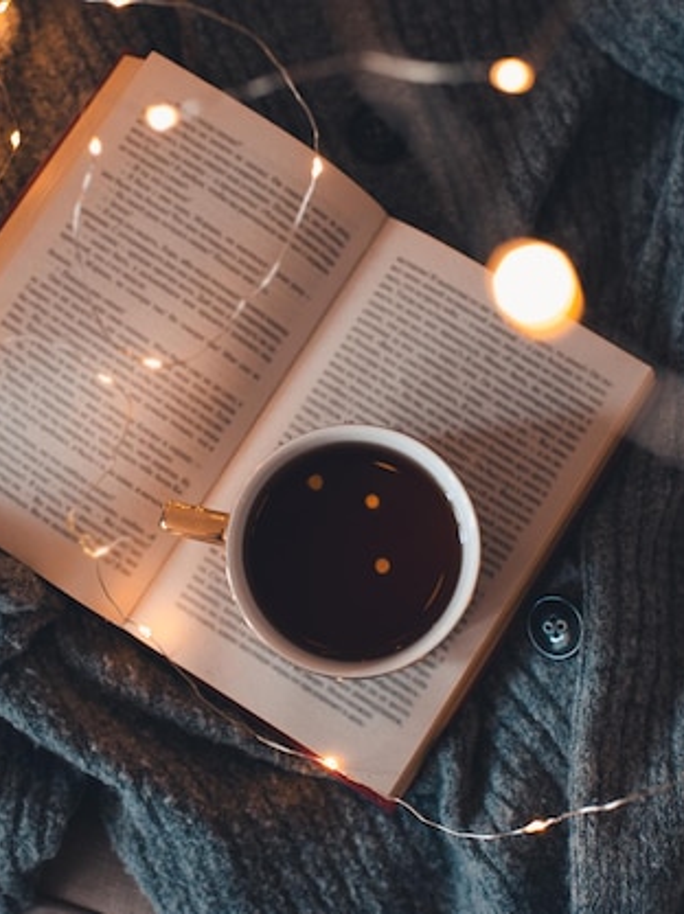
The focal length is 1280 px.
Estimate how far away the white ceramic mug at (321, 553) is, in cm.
70.8
